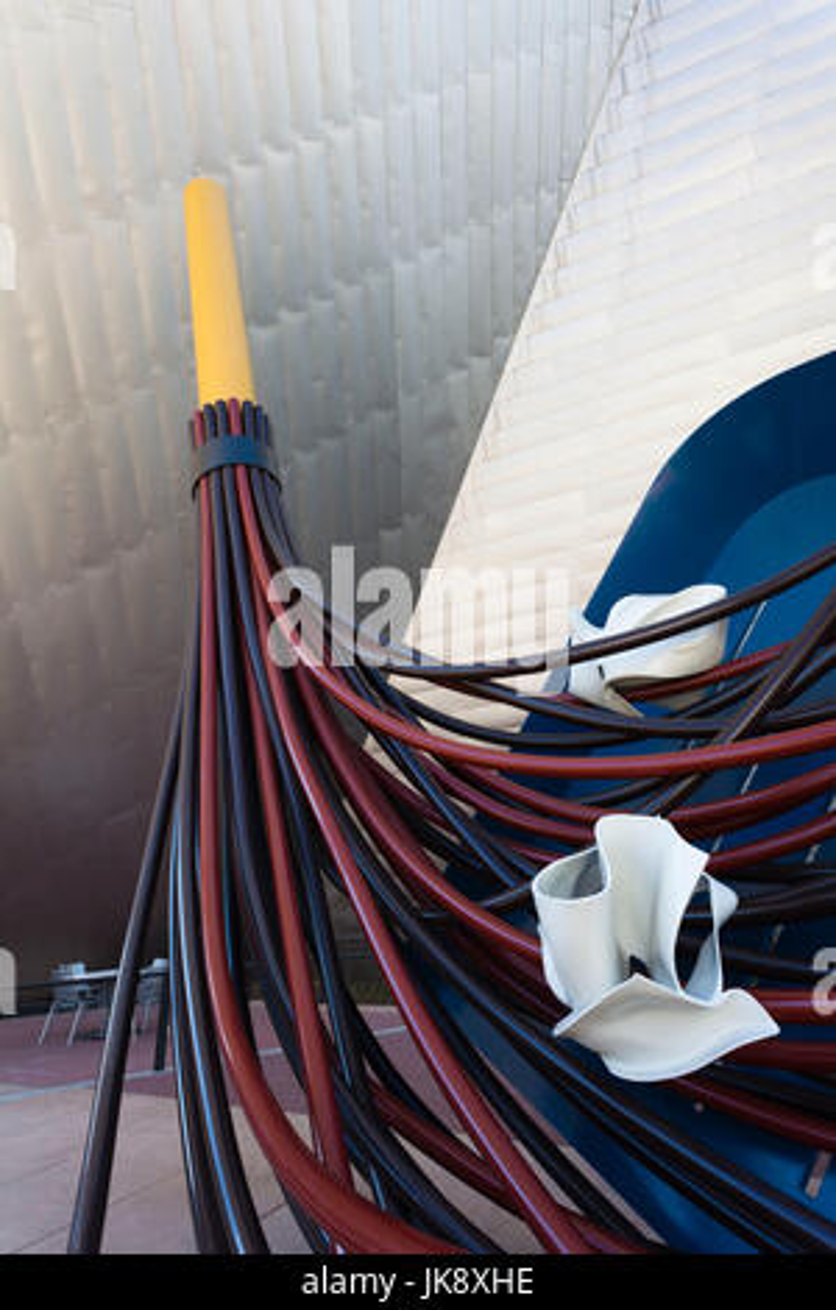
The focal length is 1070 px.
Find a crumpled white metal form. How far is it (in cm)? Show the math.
Position in the image: (631, 937)
Opposite edges: (597, 823), (684, 1074)
Span in the image = √((684 − 597)² + (1074 − 823)²) = 266 px
Physical span ≈ 121.3 cm
Depth = focal length × physical span ÷ span in the image = 1070 × 121.3 ÷ 266 = 487.9 cm
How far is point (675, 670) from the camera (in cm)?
718.9
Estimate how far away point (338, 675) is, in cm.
724.9
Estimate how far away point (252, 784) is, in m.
7.03
